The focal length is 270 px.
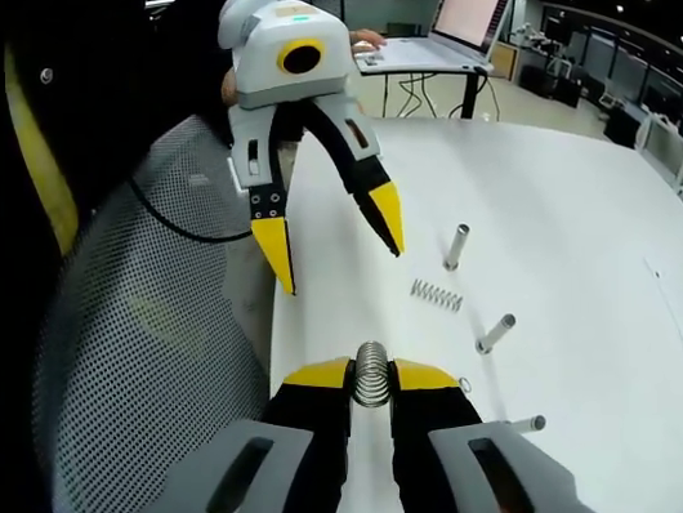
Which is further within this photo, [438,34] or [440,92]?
[440,92]

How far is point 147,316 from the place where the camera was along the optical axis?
16.3 centimetres

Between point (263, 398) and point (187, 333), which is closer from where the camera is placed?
point (187, 333)

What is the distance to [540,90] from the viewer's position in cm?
302.3

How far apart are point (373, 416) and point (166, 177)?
27.1cm

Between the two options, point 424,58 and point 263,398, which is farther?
point 424,58

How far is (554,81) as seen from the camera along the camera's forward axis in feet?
9.079

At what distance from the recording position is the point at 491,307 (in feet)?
0.799

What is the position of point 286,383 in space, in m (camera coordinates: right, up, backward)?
(-0.020, -0.044, -0.087)

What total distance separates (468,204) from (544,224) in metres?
0.121

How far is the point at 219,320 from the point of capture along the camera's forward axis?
0.228 meters

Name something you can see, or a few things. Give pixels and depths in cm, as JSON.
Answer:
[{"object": "white table", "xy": [586, 210], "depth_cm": 31.9}, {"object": "spring", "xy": [371, 396], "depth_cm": 10.1}]

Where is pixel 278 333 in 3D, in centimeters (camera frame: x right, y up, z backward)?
(-6.0, -7.3, -24.9)

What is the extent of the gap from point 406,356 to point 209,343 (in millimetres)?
172

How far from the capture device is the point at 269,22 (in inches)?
4.16

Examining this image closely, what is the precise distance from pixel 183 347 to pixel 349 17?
5.701 metres

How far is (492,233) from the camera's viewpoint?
1.001 ft

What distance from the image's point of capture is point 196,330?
200 millimetres
